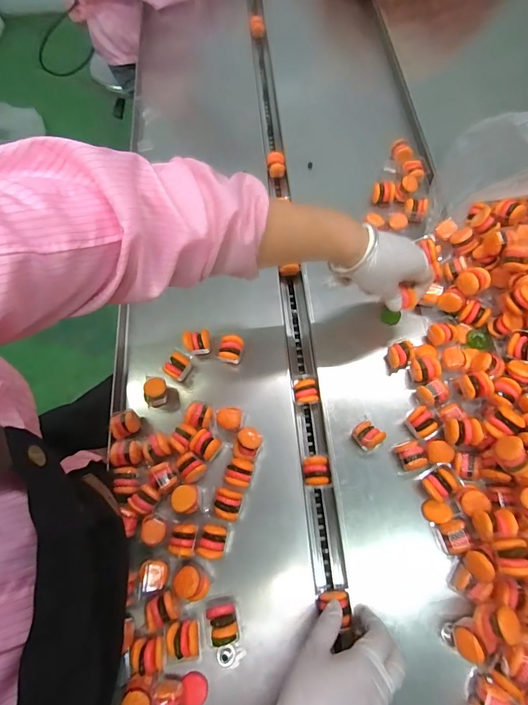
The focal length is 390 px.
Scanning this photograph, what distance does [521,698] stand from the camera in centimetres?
35.4

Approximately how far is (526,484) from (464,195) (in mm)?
390

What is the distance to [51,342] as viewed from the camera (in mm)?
1400

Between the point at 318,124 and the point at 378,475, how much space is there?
3.908 ft

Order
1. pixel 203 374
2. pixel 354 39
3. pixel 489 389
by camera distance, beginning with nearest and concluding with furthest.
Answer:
pixel 489 389 < pixel 203 374 < pixel 354 39

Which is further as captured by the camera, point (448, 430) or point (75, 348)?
point (75, 348)

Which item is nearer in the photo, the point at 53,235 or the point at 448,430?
the point at 53,235

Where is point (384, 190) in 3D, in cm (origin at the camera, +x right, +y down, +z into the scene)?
(18.8, -25.1, 60.0)

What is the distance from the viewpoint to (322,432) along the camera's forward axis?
1.656 feet

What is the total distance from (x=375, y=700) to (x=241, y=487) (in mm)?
214

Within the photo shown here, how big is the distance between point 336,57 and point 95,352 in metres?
1.232

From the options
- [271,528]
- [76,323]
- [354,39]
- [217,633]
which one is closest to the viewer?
[217,633]

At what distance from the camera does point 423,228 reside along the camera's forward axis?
583 millimetres

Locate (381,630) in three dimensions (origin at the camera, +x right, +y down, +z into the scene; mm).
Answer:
(109, 259, 360)

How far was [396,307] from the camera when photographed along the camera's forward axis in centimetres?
46.7

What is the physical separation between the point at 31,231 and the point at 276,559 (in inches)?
25.45

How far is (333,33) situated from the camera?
1044 millimetres

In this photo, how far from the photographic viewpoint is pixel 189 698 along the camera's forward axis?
38.5 centimetres

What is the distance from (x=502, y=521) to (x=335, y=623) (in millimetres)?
193

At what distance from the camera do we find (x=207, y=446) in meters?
0.460

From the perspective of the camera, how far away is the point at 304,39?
1.114 m

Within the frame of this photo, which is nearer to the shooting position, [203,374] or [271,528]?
[203,374]

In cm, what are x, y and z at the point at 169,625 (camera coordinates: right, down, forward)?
(-9.7, 28.1, 39.8)
